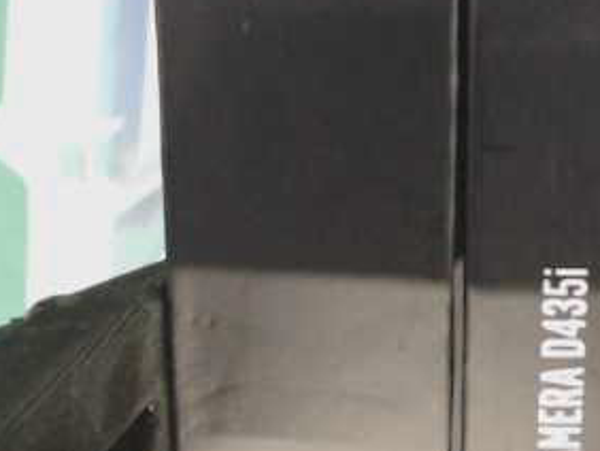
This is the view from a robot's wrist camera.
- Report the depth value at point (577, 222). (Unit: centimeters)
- Its depth is about 12.7 cm.
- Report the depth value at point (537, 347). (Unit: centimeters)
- Its depth is about 13.2 cm.
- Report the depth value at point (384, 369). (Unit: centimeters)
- Its depth is about 13.5 cm.
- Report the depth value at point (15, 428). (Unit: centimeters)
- Its depth is about 10.3 cm.
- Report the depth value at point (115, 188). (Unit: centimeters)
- Its depth is about 31.3 cm.
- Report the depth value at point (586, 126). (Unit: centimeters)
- Its depth is about 12.3 cm.
